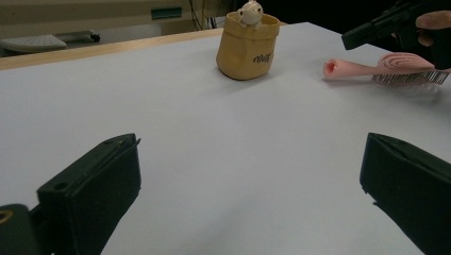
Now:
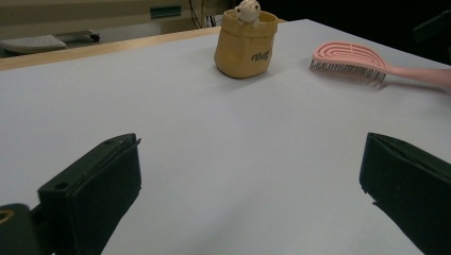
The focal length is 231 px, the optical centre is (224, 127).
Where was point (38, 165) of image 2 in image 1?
[40, 164]
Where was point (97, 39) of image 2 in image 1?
[97, 39]
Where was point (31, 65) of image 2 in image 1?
[33, 64]
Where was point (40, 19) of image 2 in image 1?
[41, 19]
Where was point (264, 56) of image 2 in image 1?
[266, 58]
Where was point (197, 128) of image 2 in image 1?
[199, 129]
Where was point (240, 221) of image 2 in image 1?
[243, 223]
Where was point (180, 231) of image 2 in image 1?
[182, 232]
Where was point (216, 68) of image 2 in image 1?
[218, 69]
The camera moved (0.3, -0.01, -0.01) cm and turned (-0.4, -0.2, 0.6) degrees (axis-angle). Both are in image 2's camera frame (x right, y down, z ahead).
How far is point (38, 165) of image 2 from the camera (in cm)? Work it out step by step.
Match in image 1: (40, 164)
Lens distortion: small
Corrected for the turn = (40, 164) rotated by (0.4, 0.2, -0.6) degrees = (42, 164)
Disparity in x = 42 − 38 = 4 px, too small to triangulate
Depth by eye ≈ 18.2 cm
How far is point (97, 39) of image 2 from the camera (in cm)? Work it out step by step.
Match in image 1: (97, 39)
Lens distortion: small
Corrected for the turn = (97, 39) rotated by (0.4, 0.2, -0.6) degrees = (97, 39)
Disparity in x = 97 − 97 = 0 px, too small to triangulate
Depth by eye ≈ 186.6 cm
